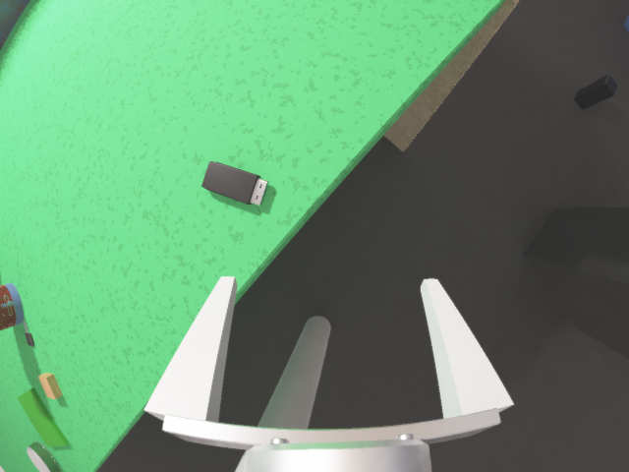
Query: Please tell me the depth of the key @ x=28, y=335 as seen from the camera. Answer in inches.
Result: 11 in.
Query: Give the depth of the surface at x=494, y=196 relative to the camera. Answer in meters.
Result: 0.91 m.
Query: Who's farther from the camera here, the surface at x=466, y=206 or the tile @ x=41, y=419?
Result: The surface at x=466, y=206.
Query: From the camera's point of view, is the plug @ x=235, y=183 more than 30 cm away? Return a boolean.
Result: False
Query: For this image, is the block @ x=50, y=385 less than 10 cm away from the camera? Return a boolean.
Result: False
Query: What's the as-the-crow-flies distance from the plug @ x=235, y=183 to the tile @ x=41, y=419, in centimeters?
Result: 54 cm.
